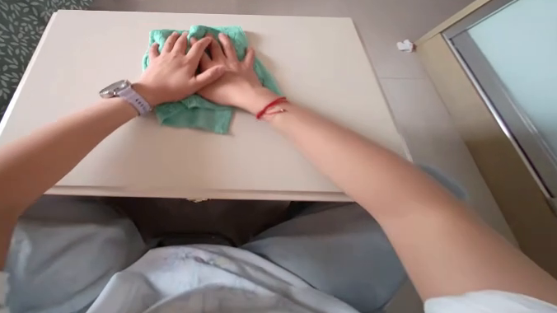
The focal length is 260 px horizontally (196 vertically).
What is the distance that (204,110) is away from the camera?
0.33 meters

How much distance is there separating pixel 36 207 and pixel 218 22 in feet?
1.72

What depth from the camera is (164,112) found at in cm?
30.6

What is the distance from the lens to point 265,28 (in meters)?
0.41

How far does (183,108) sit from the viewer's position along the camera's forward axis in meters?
0.32

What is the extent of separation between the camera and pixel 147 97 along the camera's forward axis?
278 millimetres

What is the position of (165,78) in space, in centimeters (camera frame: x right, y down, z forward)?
(-13.6, -12.5, 28.3)

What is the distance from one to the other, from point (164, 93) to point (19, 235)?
11.77 inches

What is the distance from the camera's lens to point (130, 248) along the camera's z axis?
0.41 meters

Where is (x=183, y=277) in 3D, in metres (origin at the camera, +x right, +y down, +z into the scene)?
(-0.128, 0.208, 0.377)

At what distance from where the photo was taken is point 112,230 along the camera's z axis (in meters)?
0.39

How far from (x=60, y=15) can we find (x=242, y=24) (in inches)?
12.87

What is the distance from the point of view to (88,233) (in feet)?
1.16

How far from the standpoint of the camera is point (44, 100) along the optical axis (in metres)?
0.27

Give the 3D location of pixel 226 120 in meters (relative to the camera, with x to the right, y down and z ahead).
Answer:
(-0.066, -0.062, 0.343)

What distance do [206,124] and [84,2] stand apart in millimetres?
773
